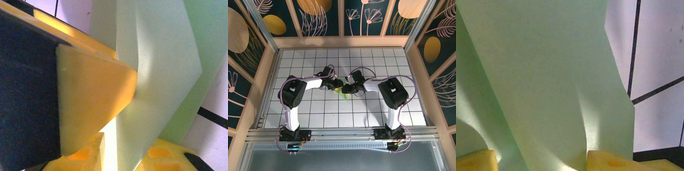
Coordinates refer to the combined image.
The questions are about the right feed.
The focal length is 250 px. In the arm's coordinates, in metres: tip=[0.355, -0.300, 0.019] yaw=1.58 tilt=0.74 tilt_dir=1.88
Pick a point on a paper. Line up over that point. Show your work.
Paper: at (523, 43)
Spot straight below the gripper: (534, 158)
Error right in the image ≈ -0.003 m
Error up in the image ≈ 0.044 m
Image right, in the arm's axes = (cos(yaw), sin(yaw)) = (cos(1.58), sin(1.58)) = (-0.009, 1.000)
Image up, in the arm's axes = (-sin(yaw), cos(yaw)) = (-1.000, -0.009)
Move = error right × image right + error up × image up = -0.003 × (-0.009, 1.000) + 0.044 × (-1.000, -0.009) = (-0.044, -0.003) m
Target = tip + move = (0.355, -0.300) + (-0.044, -0.003) = (0.311, -0.303) m
Length of the move = √((-0.044)² + (-0.003)²) = 0.044 m
Lined up before the move (within 0.02 m)? 0.044 ≥ 0.02, so no
